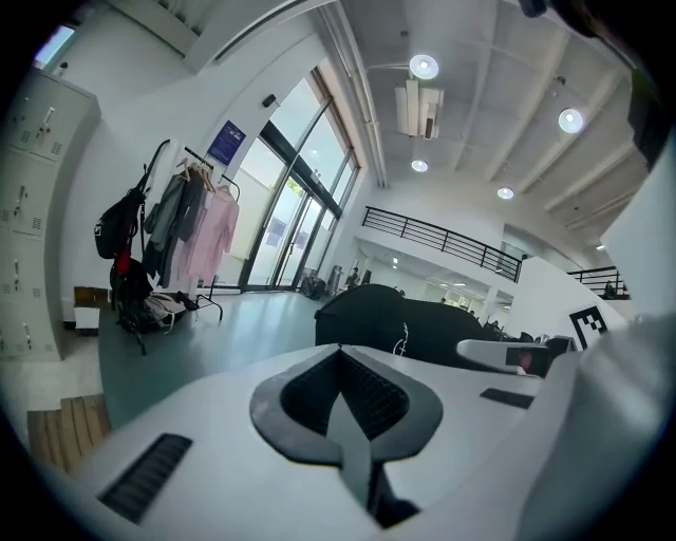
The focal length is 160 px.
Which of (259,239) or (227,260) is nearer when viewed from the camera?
(227,260)

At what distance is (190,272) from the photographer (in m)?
1.273

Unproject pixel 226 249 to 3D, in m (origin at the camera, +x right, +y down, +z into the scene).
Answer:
(-1.167, -0.195, 1.481)

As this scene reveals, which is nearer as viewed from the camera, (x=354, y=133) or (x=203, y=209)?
(x=203, y=209)

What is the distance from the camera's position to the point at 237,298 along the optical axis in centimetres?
232.7

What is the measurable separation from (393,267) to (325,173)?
5602mm

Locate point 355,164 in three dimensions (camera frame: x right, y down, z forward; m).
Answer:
(0.569, -3.305, 4.526)

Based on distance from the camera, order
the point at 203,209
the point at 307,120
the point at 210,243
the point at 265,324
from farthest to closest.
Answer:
the point at 307,120
the point at 265,324
the point at 210,243
the point at 203,209

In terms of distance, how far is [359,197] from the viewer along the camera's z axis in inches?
193.72

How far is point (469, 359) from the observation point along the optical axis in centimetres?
12.6

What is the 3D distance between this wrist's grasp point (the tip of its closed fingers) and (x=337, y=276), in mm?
5034

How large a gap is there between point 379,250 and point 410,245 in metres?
1.347

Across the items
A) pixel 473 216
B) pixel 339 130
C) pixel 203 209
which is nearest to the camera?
pixel 203 209

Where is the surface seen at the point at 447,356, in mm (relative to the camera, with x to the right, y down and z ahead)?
(126, 101, 148)

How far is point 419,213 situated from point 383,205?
133.5 centimetres

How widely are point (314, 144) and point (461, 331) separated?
12.326 feet

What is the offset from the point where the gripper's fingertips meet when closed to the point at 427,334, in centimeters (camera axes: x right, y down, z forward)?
(10.2, 2.8, 6.3)

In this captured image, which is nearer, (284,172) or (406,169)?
(284,172)

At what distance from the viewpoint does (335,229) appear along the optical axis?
4765 millimetres

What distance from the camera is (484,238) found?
13.746ft

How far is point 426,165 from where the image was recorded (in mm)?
3941

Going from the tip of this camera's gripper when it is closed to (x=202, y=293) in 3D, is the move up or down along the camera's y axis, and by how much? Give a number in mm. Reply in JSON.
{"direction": "down", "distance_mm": 292}

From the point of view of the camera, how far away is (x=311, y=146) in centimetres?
272.7

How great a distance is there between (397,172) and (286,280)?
560.3 cm

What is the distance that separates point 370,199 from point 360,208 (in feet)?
2.829

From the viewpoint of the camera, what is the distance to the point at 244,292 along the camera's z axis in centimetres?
263.1

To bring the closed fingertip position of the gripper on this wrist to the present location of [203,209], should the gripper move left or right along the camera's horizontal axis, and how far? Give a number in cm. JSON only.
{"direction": "left", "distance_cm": 123.8}
